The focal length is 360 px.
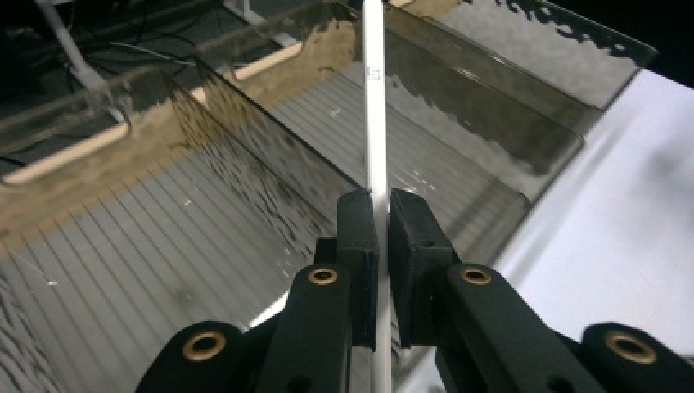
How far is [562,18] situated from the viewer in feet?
1.240

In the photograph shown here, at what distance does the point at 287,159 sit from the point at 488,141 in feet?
0.582

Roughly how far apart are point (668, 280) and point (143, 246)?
0.400m

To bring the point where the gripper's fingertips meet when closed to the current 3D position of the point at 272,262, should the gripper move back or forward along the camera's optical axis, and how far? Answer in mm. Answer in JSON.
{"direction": "forward", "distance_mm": 138}

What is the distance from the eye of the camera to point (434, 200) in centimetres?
29.8

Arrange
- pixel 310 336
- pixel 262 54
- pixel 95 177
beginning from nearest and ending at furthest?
pixel 310 336 < pixel 95 177 < pixel 262 54

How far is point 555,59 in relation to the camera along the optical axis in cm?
40.1

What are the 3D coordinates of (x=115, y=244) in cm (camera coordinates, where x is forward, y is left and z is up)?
(24.8, 16.3, -3.4)

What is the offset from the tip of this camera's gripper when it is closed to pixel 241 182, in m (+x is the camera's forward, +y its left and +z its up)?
(0.147, 0.087, 0.018)

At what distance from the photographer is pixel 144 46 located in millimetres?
1444

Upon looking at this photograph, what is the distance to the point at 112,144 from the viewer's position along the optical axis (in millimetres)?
265

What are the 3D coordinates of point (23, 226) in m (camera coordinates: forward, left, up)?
(0.248, 0.227, -0.021)

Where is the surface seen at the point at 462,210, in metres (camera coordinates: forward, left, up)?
(0.295, -0.096, -0.012)

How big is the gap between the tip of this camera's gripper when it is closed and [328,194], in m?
0.124

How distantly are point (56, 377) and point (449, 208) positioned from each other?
0.928 feet

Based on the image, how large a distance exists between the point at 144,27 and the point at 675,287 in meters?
1.859

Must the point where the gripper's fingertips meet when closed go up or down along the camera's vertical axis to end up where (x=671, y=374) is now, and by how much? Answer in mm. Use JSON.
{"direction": "down", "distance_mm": 18}

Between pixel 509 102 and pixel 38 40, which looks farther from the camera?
pixel 38 40

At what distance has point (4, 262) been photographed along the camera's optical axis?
0.234 m

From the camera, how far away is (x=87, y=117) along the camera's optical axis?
9.47 inches

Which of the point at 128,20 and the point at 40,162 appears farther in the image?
the point at 128,20

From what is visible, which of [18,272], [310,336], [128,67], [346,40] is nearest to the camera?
[310,336]

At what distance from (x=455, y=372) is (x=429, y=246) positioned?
0.082 ft

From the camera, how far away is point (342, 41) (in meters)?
0.374

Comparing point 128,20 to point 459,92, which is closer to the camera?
point 459,92

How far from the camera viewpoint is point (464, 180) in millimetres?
314

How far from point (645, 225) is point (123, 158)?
1.451 feet
